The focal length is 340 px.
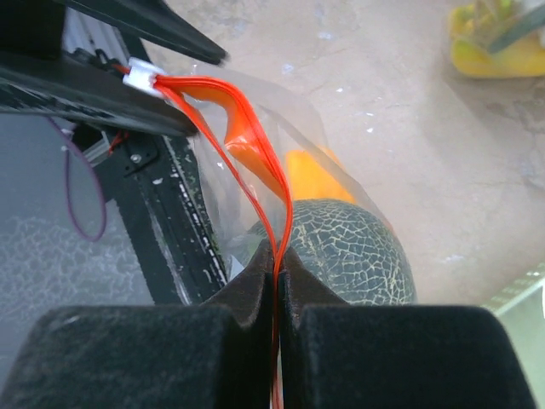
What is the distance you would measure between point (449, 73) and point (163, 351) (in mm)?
491

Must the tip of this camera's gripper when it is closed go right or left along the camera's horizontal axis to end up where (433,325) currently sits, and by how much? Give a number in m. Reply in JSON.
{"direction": "right", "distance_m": 0.017}

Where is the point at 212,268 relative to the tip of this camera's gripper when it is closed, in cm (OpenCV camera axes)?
(-9.0, 6.7, 31.6)

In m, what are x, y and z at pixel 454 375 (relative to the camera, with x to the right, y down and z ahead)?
(0.016, 0.015, 0.030)

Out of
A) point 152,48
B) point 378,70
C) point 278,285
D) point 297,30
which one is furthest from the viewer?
point 152,48

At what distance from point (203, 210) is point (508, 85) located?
1.402 feet

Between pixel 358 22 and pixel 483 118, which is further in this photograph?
pixel 358 22

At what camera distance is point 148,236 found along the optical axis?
49.2cm

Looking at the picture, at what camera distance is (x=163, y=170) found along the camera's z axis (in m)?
0.505

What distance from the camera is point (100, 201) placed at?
0.521m

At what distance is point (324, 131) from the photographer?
45.0 cm

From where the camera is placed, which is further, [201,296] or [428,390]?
[201,296]

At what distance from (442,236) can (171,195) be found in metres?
0.372

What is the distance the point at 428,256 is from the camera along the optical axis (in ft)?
1.315

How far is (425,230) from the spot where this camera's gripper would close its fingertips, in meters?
0.313

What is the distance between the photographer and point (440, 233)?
1.315 ft

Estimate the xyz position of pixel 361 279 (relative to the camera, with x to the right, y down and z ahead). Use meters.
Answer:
(0.043, 0.036, 0.173)

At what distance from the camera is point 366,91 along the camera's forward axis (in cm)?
44.7

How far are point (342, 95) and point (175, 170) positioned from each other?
0.870ft

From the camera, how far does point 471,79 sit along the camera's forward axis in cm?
41.6

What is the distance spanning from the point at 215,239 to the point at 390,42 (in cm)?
36.2

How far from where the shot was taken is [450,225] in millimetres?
399

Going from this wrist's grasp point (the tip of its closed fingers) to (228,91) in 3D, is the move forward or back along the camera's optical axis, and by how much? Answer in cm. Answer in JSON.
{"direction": "back", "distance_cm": 3.0}

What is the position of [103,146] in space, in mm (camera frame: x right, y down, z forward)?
(-281, -101, 533)

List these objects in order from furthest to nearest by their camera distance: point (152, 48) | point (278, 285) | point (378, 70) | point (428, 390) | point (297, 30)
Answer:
point (152, 48), point (297, 30), point (378, 70), point (278, 285), point (428, 390)

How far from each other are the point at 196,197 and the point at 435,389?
1.576 ft

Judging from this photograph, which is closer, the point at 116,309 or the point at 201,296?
the point at 116,309
